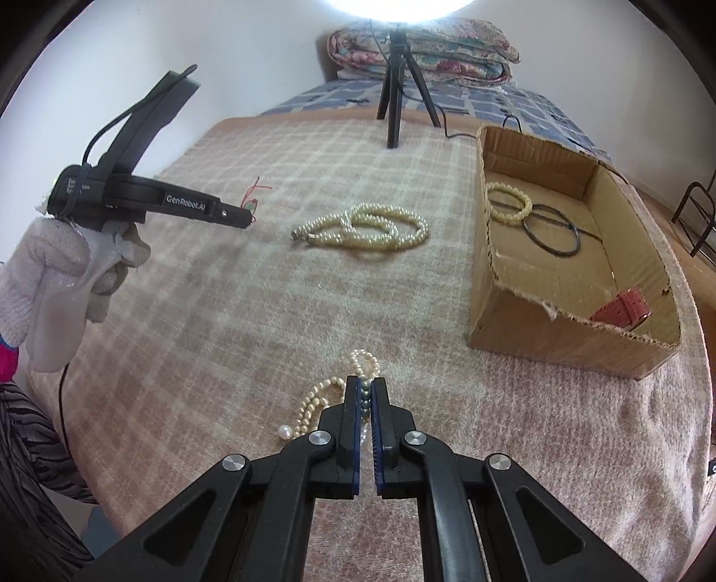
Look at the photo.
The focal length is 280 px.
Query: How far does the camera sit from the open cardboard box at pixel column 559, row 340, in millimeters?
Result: around 123 millimeters
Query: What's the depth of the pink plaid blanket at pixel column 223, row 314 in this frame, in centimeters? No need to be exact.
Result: around 20 centimeters
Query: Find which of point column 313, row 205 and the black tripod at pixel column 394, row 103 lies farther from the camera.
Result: the black tripod at pixel column 394, row 103
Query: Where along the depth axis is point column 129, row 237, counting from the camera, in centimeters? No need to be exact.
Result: around 13 centimeters
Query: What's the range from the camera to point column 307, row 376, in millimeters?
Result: around 170 millimeters
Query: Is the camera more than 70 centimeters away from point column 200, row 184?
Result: no
